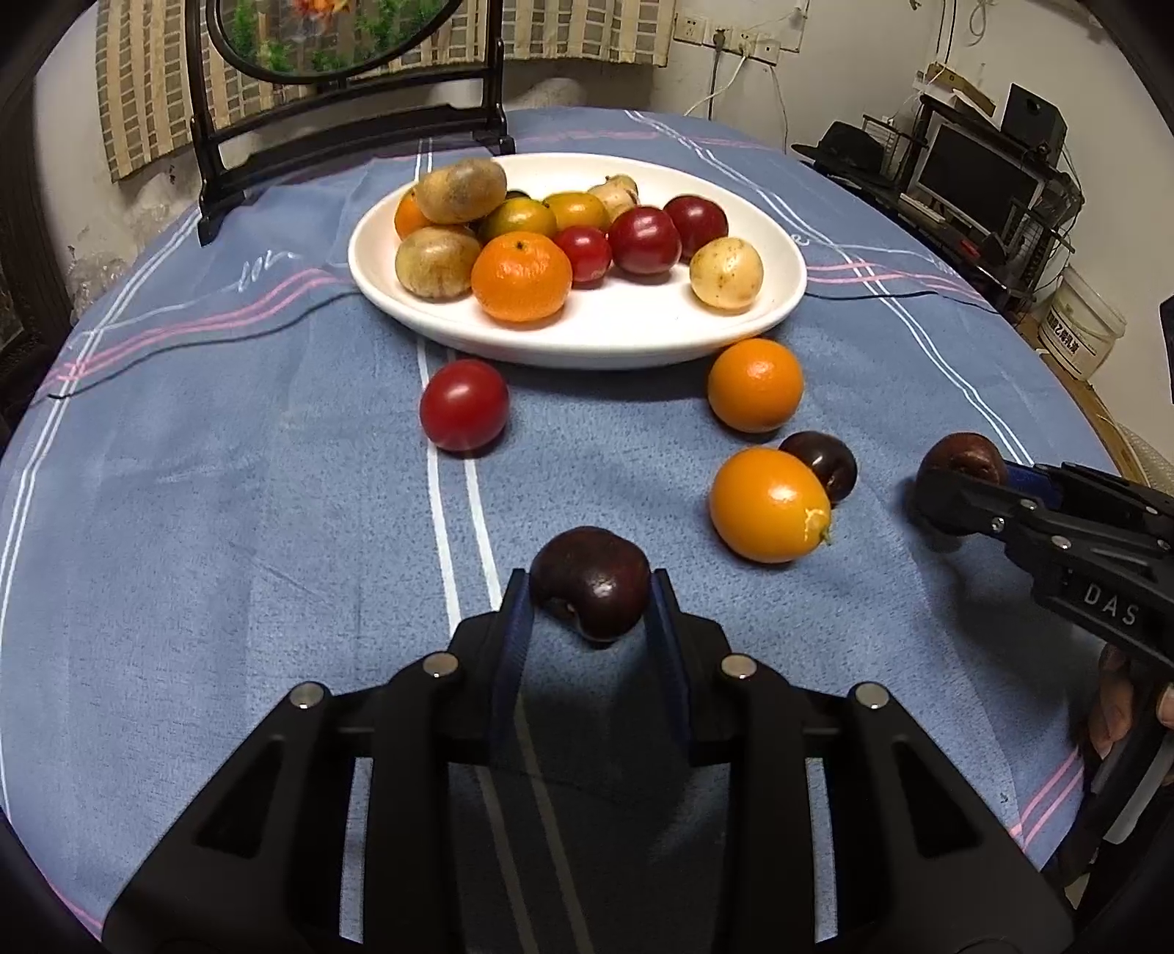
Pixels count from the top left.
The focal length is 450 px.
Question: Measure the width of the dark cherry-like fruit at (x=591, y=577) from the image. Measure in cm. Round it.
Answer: 3 cm

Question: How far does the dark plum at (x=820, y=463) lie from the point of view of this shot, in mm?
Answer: 140 mm

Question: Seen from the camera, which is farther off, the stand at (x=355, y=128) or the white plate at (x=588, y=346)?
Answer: the stand

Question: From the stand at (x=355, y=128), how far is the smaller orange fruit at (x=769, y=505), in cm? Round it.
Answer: 54 cm

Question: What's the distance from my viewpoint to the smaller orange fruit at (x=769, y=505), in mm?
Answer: 120 mm

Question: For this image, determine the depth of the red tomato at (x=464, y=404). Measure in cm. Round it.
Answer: 14 cm

